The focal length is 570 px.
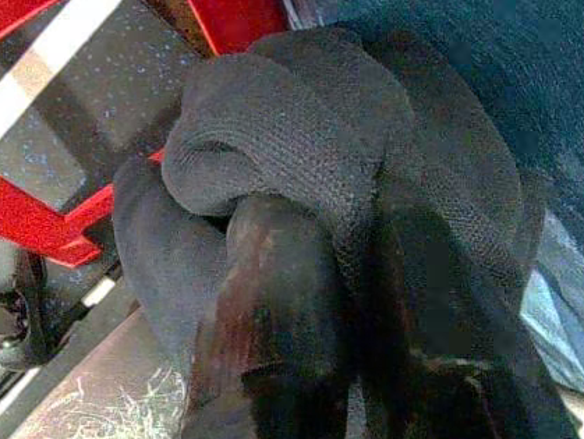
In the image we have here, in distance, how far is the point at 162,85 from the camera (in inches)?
26.15

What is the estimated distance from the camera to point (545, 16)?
0.541ft

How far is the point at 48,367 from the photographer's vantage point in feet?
2.086

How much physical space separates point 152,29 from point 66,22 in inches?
4.29

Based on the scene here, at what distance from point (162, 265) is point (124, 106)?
587mm

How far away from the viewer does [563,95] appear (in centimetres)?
18.1

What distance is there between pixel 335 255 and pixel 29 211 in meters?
0.450

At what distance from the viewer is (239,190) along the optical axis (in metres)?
0.089

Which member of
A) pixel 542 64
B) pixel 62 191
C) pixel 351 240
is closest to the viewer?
pixel 351 240

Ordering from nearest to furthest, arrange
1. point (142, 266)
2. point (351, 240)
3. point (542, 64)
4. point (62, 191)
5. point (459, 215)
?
point (351, 240) → point (459, 215) → point (142, 266) → point (542, 64) → point (62, 191)

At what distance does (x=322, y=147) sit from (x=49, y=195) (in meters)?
0.651

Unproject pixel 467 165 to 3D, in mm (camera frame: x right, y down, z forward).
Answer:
(44, -14, 145)

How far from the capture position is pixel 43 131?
663 millimetres

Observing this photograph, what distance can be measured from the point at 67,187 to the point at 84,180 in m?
0.022

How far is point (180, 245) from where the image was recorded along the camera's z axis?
118 mm

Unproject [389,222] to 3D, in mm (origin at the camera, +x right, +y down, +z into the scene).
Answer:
(12, 0, 73)

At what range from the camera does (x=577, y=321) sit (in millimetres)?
296

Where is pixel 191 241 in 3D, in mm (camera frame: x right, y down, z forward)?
(-21, 5, 117)

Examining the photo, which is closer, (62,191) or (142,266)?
(142,266)

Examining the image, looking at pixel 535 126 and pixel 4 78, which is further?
pixel 4 78

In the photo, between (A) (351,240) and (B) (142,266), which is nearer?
(A) (351,240)

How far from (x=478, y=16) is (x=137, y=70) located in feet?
1.815

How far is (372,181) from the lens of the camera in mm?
81
